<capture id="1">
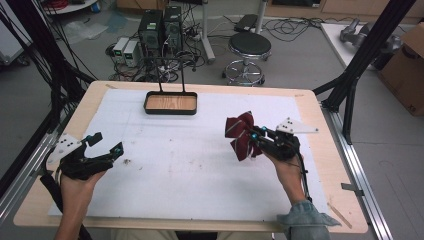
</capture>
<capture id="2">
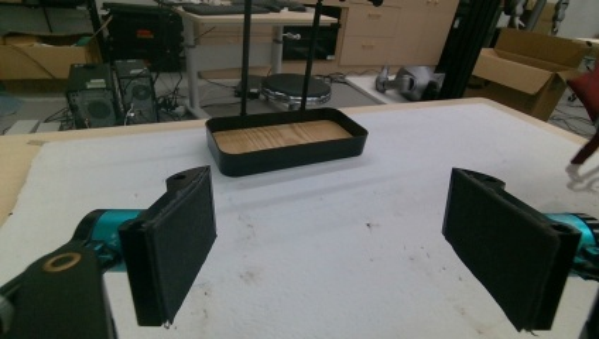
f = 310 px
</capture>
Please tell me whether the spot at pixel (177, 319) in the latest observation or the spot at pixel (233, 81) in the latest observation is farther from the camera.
spot at pixel (233, 81) in the latest observation
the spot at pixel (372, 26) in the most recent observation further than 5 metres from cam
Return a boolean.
False
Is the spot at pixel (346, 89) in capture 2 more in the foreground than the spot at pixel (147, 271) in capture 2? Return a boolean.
False
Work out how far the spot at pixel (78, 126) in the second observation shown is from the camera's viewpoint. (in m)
1.31
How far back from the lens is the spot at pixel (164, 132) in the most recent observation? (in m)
0.42
